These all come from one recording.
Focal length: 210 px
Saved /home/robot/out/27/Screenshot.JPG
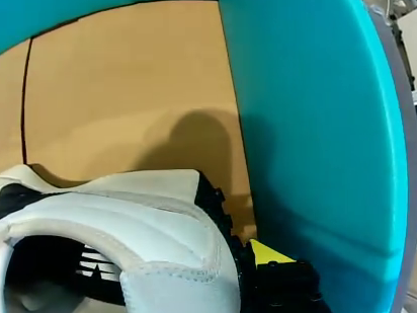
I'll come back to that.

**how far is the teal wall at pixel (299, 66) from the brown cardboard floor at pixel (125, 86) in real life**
~13.8 cm

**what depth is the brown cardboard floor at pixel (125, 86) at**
Its depth is about 16.4 cm.

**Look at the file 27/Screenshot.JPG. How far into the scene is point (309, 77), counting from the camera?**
7.8 cm, roughly.

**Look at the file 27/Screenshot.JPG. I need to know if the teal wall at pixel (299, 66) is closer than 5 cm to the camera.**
no

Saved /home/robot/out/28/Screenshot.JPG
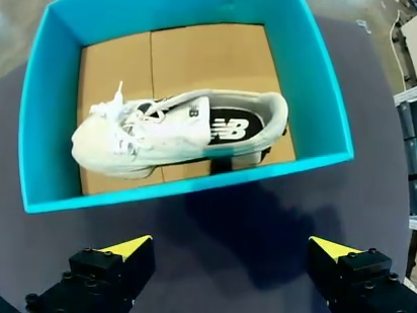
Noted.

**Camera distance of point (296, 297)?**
It's 30.2 cm away.

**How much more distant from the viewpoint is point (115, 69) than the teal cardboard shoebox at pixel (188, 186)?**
The gap is 14.4 cm.

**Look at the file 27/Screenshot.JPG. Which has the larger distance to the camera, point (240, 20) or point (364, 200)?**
That's point (240, 20).

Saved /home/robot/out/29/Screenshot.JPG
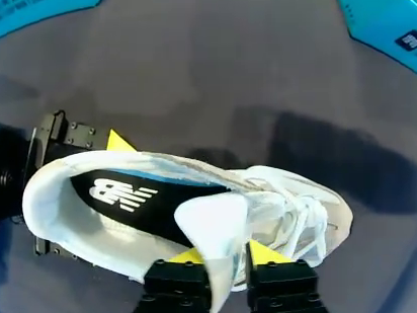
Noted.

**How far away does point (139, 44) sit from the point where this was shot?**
Close to 22.7 cm.

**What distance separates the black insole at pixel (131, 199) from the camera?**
I'd estimate 17.1 cm.

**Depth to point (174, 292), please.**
7.5 cm.

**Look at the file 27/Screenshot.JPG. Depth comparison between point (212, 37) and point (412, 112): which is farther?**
Probably point (412, 112).

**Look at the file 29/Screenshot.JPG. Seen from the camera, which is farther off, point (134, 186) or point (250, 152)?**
I'd go with point (250, 152).

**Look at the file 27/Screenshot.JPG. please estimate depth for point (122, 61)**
Depth: 16.3 cm.

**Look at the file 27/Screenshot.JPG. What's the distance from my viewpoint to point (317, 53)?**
Around 6.8 cm.

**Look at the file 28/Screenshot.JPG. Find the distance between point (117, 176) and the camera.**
About 30.4 cm.

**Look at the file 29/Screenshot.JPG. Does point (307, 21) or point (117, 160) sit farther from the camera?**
It would be point (307, 21).

